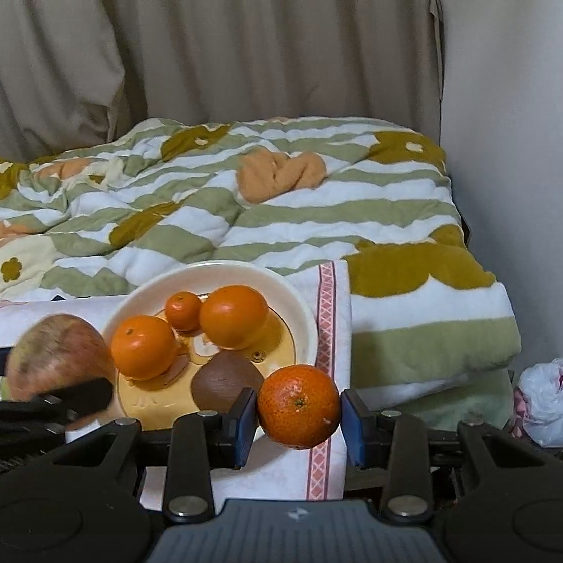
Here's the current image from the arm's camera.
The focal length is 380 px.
### Treated as a south-up map, would the mandarin seen at (298, 405) lie to the north of the small orange seen at (182, 309)?
yes

### If a scanner bar swept this photo starting at its right side, which would it pass over later, the middle-sized orange seen at (143, 345) or the large orange seen at (234, 317)?
the middle-sized orange

### If the image were displayed upside down on a monitor, which of the mandarin seen at (298, 405) or the large orange seen at (234, 317) would a viewer see further down the screen?
the large orange

### In photo terms, if a rope tied to the middle-sized orange seen at (143, 345) is pulled rightwards, does the middle-sized orange seen at (143, 345) move away from the centre or toward the centre?
toward the centre

### Knock the small orange seen at (182, 309) into the mandarin seen at (298, 405): which way does the mandarin seen at (298, 405) go on camera, left or right?
right

